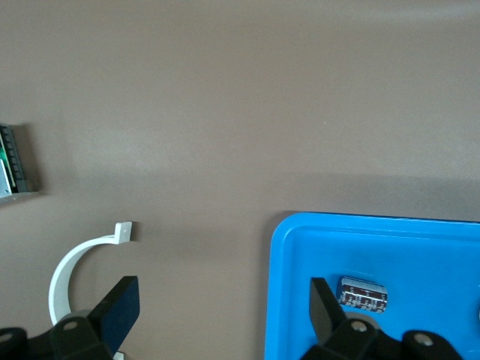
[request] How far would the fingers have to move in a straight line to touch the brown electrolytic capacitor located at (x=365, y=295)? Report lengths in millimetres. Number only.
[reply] 205
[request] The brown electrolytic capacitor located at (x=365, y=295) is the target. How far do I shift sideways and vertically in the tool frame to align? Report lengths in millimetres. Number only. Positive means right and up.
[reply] +139, -68
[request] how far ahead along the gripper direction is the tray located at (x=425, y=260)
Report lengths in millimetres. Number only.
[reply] 154
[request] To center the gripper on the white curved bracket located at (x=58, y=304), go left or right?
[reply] left
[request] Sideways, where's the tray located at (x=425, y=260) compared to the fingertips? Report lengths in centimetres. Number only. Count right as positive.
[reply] +21.4
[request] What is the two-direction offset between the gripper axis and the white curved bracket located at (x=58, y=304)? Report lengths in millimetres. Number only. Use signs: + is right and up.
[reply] -221, -107
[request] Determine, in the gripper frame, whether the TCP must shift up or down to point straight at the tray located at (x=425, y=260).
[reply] down
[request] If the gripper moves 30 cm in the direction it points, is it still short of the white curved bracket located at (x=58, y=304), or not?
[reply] No.
